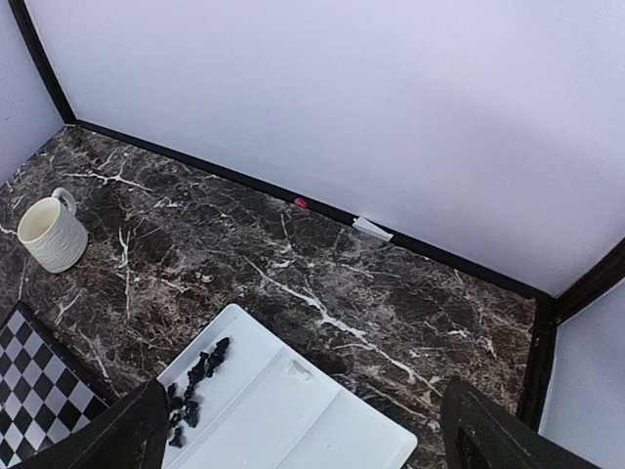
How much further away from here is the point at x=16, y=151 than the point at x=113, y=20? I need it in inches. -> 8.6 inches
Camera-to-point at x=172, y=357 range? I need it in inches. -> 14.9 inches
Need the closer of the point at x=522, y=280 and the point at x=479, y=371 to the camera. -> The point at x=479, y=371
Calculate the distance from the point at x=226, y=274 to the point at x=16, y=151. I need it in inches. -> 28.8 inches
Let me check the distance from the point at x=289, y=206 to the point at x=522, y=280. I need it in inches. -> 15.3 inches
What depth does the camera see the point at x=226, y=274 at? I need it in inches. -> 17.7 inches
